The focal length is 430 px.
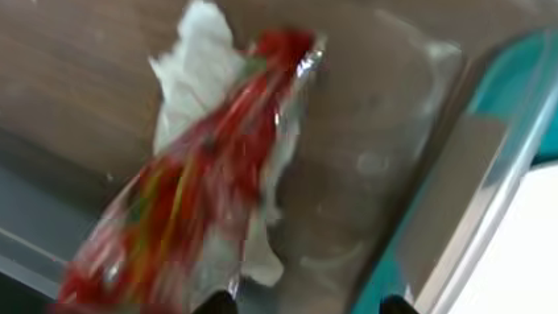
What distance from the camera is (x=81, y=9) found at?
27.3cm

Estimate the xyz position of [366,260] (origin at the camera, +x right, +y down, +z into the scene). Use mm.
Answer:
(53, 63, 258)

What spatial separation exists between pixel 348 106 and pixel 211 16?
0.297ft

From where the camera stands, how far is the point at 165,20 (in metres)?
0.265

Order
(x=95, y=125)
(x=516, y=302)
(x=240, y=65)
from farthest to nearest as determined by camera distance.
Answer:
1. (x=95, y=125)
2. (x=516, y=302)
3. (x=240, y=65)

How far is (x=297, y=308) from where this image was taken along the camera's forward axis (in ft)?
0.889

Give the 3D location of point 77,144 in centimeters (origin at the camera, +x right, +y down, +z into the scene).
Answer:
(-12.9, -0.8, 28.4)

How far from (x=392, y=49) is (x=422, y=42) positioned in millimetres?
17

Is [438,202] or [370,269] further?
[370,269]

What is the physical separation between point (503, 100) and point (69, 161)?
26.5 centimetres

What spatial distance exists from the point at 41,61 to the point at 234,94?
0.149 meters

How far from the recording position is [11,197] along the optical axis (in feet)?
0.973

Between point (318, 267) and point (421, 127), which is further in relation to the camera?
point (318, 267)

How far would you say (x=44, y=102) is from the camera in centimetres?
28.4

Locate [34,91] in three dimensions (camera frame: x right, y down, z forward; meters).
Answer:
(-0.155, -0.042, 0.285)

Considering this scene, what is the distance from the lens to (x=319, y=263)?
0.264 m

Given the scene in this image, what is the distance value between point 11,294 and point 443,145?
30.3 centimetres

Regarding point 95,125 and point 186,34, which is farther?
point 95,125

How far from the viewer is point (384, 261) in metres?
0.253

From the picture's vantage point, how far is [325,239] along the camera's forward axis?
0.857 feet

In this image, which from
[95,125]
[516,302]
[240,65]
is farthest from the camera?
[95,125]

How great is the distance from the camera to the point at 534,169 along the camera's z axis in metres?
0.212

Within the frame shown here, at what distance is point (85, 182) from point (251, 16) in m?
0.151
